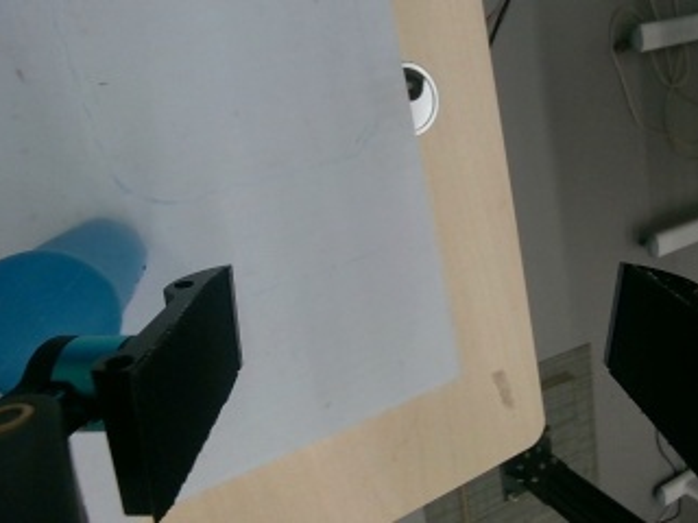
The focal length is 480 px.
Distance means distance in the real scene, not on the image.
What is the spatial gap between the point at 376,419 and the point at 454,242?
0.511ft

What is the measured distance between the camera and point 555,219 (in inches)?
47.65

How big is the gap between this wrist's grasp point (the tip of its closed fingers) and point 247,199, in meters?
0.224

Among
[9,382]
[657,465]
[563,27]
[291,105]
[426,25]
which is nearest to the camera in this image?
[9,382]

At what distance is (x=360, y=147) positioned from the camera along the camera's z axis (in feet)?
1.107

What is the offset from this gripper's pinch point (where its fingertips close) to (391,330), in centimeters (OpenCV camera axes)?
(1.9, 4.7, 25.8)

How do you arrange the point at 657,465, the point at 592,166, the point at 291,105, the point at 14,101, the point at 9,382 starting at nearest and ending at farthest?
the point at 9,382, the point at 14,101, the point at 291,105, the point at 592,166, the point at 657,465

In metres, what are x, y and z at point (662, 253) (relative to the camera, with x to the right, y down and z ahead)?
(0.893, -0.022, 1.302)

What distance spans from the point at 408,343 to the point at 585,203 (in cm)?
106.6

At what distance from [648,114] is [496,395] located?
1.228m

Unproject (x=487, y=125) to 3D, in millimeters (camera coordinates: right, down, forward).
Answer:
(114, -112, 383)

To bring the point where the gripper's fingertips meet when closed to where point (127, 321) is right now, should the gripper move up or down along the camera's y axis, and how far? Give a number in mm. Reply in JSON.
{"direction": "down", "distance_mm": 31}

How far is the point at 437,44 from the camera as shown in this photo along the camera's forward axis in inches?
13.96

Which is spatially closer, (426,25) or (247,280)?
(247,280)

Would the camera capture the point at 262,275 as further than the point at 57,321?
Yes

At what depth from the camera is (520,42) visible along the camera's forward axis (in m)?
1.101

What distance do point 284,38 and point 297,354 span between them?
0.706 ft

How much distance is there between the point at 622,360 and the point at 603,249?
1356mm

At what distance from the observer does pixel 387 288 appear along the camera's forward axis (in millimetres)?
363

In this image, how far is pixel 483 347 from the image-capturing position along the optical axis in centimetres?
40.8

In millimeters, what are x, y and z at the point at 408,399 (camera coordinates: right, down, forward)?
(49, 113, 385)

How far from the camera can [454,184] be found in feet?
1.237

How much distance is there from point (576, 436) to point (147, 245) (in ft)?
4.660

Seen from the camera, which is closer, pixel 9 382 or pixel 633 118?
pixel 9 382

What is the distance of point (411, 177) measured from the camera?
355 mm

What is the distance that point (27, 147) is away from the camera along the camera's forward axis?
0.269 meters

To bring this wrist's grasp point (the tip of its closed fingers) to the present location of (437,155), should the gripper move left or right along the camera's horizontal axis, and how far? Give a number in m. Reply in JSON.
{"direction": "right", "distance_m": 0.055}
